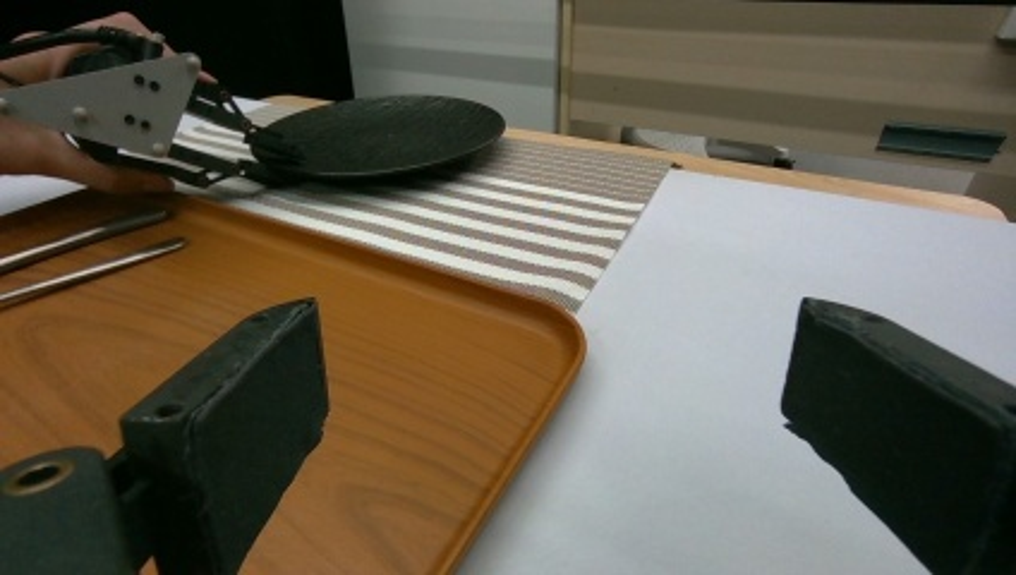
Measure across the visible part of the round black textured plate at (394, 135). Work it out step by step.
Physical size: about 19.7 cm
Edge pixels: (252, 148), (505, 125)
Apparent size = sqrt((505 - 252)^2 + (148 - 125)^2) = 254 px
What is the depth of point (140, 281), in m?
0.284
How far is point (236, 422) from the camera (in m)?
0.068
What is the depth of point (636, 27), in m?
1.332
